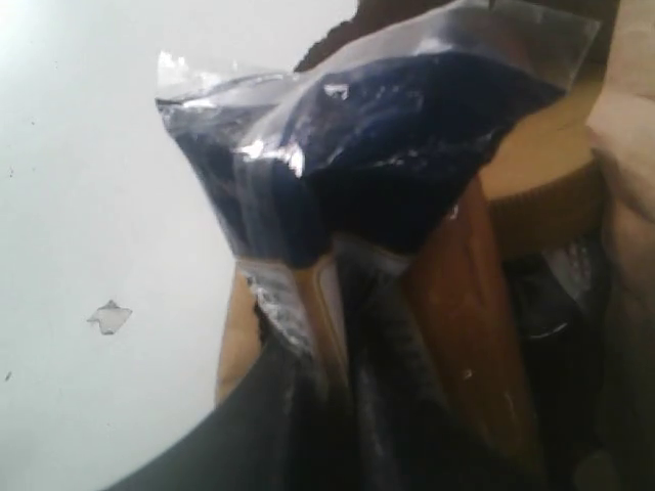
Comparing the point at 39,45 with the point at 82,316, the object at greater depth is the point at 39,45.
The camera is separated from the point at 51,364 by 30.4 centimeters.
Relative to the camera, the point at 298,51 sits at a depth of 38.1 centimeters.
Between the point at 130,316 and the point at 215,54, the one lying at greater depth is the point at 215,54.
